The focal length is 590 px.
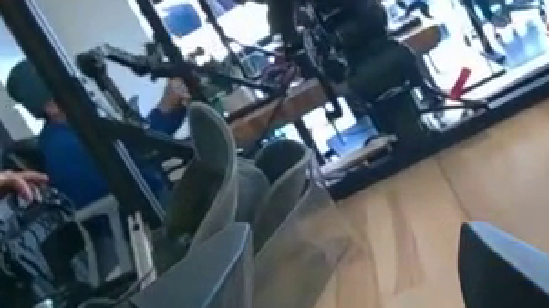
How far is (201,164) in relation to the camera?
567 millimetres

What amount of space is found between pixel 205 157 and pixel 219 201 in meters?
0.075

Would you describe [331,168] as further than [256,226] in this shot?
Yes

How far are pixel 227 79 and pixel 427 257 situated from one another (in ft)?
5.457

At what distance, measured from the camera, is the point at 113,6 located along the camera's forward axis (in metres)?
4.266

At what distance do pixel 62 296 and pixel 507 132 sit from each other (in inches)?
27.07

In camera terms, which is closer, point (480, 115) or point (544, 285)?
point (544, 285)

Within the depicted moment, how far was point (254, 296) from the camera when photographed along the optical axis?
0.503 metres

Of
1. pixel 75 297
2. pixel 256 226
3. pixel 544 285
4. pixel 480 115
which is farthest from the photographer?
pixel 75 297

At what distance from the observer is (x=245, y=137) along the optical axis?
6.361 feet

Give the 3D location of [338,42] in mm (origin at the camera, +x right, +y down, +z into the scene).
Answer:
(79, -136, 725)

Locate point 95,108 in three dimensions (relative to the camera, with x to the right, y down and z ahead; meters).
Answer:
(-0.225, -0.058, 0.770)

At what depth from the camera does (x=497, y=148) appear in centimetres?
65.8

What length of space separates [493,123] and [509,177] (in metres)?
0.177

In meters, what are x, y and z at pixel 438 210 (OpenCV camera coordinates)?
(0.167, 0.057, 0.593)

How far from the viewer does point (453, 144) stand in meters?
0.742

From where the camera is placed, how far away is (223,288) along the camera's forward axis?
83 mm

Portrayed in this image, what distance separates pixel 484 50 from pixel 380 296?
169.67 inches

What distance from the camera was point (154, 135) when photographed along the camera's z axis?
2.591 feet

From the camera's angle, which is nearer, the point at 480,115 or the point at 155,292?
the point at 155,292

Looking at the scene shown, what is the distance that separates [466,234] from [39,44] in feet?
2.414

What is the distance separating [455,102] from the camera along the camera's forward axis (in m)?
0.788

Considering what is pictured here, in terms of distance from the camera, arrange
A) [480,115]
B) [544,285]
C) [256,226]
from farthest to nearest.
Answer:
[480,115]
[256,226]
[544,285]
